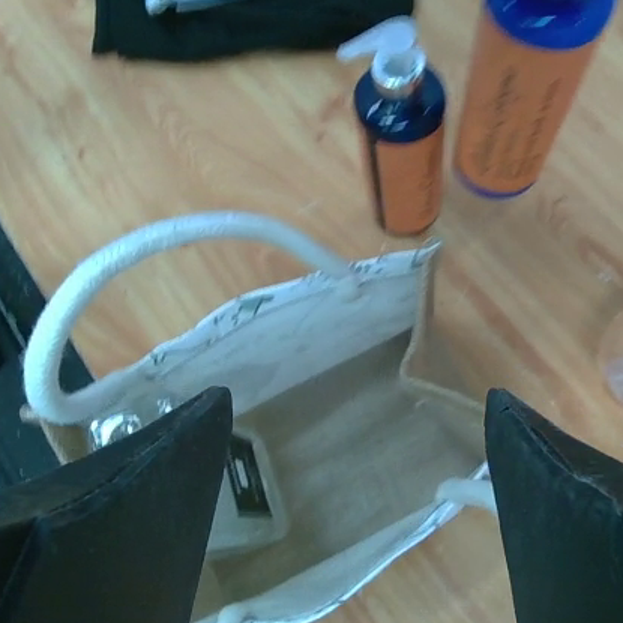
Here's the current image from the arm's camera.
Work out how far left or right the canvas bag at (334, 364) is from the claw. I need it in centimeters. 2.8 centimeters to the left.
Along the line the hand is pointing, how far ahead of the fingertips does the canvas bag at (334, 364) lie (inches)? ~6.7 inches.
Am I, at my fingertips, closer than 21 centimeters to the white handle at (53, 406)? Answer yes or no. Yes.
